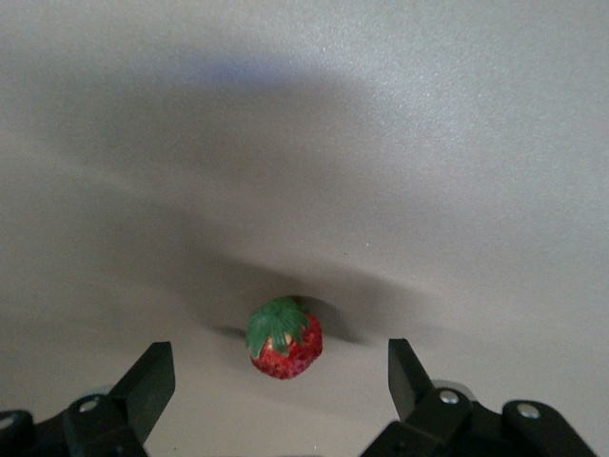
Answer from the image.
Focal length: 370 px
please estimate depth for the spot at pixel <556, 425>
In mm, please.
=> 97 mm
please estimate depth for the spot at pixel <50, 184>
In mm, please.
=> 144 mm
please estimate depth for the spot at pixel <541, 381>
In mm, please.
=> 173 mm
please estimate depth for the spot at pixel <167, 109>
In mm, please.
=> 136 mm
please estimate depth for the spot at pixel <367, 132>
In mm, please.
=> 139 mm
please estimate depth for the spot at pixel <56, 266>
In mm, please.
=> 154 mm
